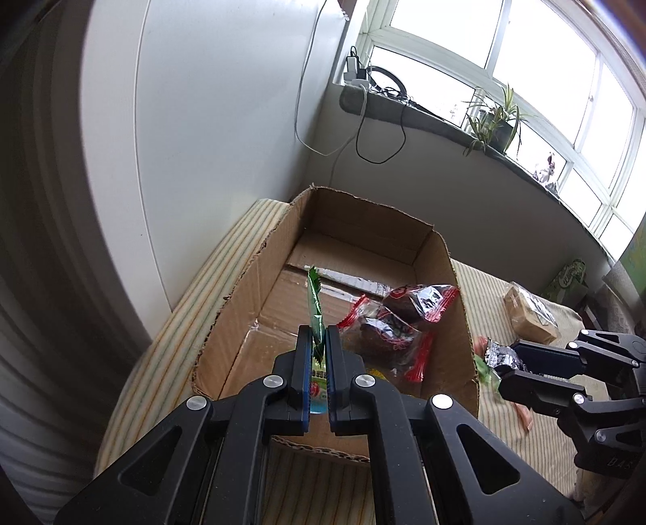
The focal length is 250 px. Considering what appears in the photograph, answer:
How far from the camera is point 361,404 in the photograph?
72 millimetres

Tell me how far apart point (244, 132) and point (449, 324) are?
284mm

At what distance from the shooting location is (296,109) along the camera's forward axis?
0.38 meters

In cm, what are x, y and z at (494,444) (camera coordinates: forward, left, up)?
(4.2, -4.9, -4.9)

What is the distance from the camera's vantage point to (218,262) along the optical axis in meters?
0.25

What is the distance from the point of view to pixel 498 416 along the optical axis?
0.568 ft

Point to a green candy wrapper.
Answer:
[315, 307]

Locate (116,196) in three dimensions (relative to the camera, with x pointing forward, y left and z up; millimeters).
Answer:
(95, 106, 38)

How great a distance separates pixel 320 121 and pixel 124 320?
657 mm

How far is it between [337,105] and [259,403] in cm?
69.7

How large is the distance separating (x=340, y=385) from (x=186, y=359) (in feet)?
0.47

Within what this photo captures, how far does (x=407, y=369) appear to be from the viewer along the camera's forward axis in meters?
0.18

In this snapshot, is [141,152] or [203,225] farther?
[203,225]

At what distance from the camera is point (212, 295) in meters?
0.22

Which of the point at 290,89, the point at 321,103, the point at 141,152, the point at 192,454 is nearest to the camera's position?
the point at 192,454

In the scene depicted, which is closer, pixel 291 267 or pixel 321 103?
pixel 291 267

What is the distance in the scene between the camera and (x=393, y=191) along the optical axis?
686 millimetres

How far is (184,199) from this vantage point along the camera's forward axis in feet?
0.58
